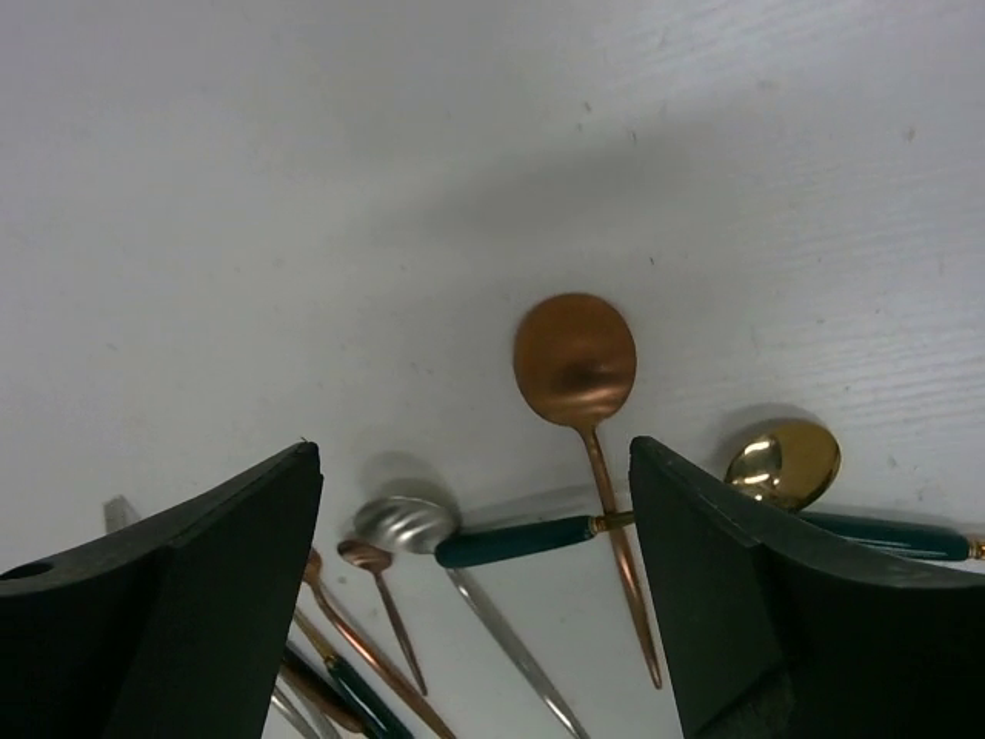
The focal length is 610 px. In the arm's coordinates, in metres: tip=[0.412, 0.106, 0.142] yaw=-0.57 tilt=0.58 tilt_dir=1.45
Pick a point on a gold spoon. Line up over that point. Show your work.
Gold spoon: pixel (573, 347)
Going straight down, the gripper lands at: (552, 335)
Error right in the image ≈ 0.009 m
Error up in the image ≈ -0.004 m
Image right, in the arm's axes = (cos(yaw), sin(yaw)) = (cos(-0.57), sin(-0.57)) = (0.842, -0.540)
Image up, in the arm's axes = (-sin(yaw), cos(yaw)) = (0.540, 0.842)
Move = error right × image right + error up × image up = 0.009 × (0.842, -0.540) + (-0.004) × (0.540, 0.842) = (0.005, -0.008) m
Target = tip + move = (0.412, 0.106) + (0.005, -0.008) = (0.417, 0.098) m
Distance to move = √(0.005² + (-0.008)²) = 0.009 m
Already lined up (within 0.02 m)? 0.009 < 0.02, so yes
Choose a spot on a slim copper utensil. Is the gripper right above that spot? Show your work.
Slim copper utensil: pixel (380, 665)
Going straight down, the gripper lands at: (552, 335)
Error right in the image ≈ -0.102 m
Error up in the image ≈ -0.216 m
Image right, in the arm's axes = (cos(yaw), sin(yaw)) = (cos(-0.57), sin(-0.57)) = (0.842, -0.540)
Image up, in the arm's axes = (-sin(yaw), cos(yaw)) = (0.540, 0.842)
Move = error right × image right + error up × image up = -0.102 × (0.842, -0.540) + (-0.216) × (0.540, 0.842) = (-0.203, -0.127) m
Target = tip + move = (0.412, 0.106) + (-0.203, -0.127) = (0.209, -0.021) m
Distance to move = √((-0.203)² + (-0.127)²) = 0.239 m
Lined up (within 0.02 m)? 0.239 ≥ 0.02, so no
